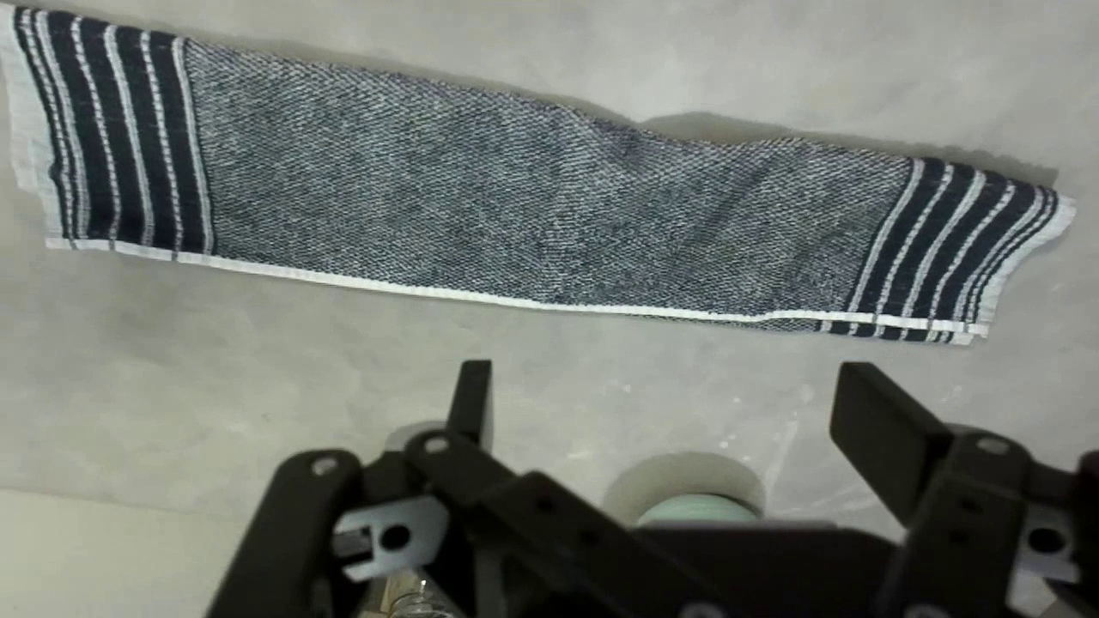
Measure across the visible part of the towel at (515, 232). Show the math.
True size ≈ 15.1 cm
Opposite edges: (503, 304), (538, 100)
Size in the image = sqrt((538 - 503)^2 + (304 - 100)^2) = 207 px
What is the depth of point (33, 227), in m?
0.462
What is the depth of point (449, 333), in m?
0.509
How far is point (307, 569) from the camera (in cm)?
8.4
